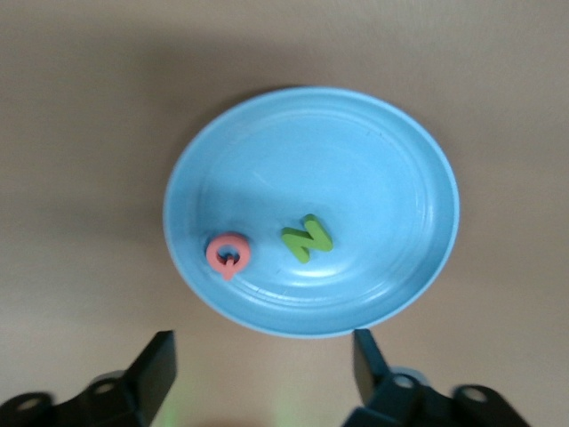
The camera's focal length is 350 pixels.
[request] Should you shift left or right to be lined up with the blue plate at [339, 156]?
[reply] right
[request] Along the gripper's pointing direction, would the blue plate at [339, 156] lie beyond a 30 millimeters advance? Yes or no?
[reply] Yes
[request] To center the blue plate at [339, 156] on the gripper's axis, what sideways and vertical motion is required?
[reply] Right 46 millimeters, up 90 millimeters
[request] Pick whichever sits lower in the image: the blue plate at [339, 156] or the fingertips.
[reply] The fingertips
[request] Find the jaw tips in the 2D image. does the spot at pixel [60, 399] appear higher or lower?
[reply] Lower
